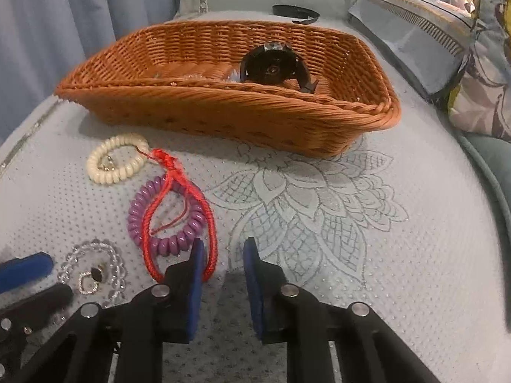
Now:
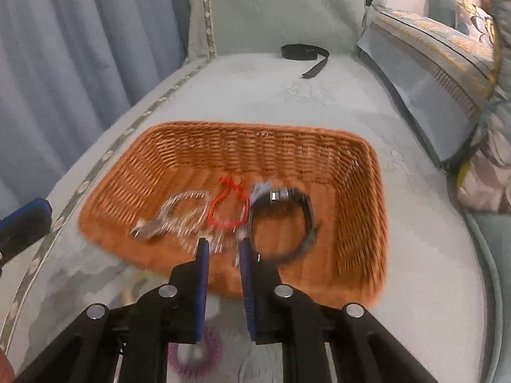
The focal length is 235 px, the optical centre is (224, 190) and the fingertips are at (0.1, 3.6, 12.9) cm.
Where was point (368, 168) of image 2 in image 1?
[364, 54]
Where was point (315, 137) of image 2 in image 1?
[305, 31]
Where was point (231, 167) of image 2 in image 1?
[220, 59]
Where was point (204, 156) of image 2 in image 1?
[193, 52]
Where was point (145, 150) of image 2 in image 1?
[134, 45]
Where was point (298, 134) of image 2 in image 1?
[288, 28]
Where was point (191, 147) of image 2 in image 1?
[181, 44]
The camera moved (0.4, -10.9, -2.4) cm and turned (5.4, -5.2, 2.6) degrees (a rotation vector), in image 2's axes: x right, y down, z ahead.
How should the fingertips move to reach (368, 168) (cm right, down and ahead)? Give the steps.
In image 1: (364, 54)
Lens distortion: too large to triangulate
Depth by eye ≈ 19.3 cm
Right of the camera ≈ 13.8 cm
Down from the camera ≈ -2.1 cm
From the fingertips = (right, down, depth) - fingertips = (13.8, -2.1, 19.3) - (0.1, 3.6, 12.9) = (13.7, -5.7, 6.4) cm
Would closing now pinch that exact spot? no
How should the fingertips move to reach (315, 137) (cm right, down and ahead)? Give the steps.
In image 1: (305, 31)
Lens distortion: too large to triangulate
Depth by eye ≈ 24.5 cm
Right of the camera ≈ 10.2 cm
Down from the camera ≈ -6.0 cm
From the fingertips = (right, down, depth) - fingertips = (10.2, -6.0, 24.5) - (0.1, 3.6, 12.9) = (10.1, -9.6, 11.6) cm
Would closing now pinch that exact spot? no
